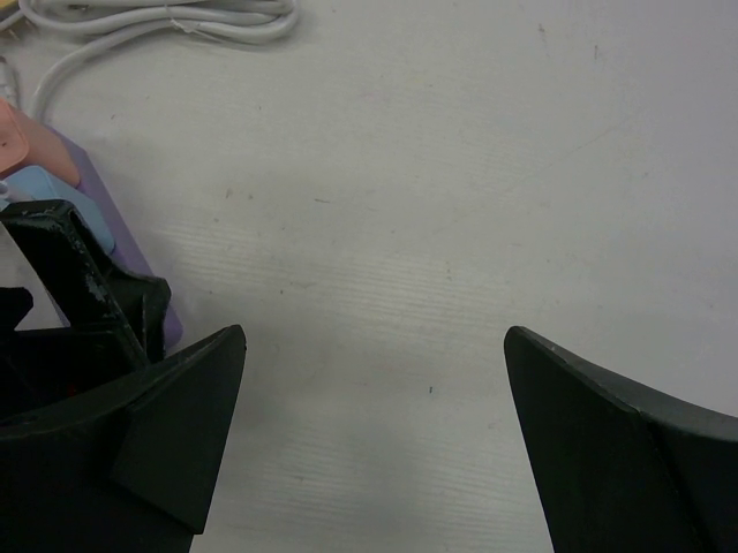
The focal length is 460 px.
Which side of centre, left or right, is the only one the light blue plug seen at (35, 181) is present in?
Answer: Left
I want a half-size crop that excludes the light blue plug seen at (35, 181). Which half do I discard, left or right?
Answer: Left
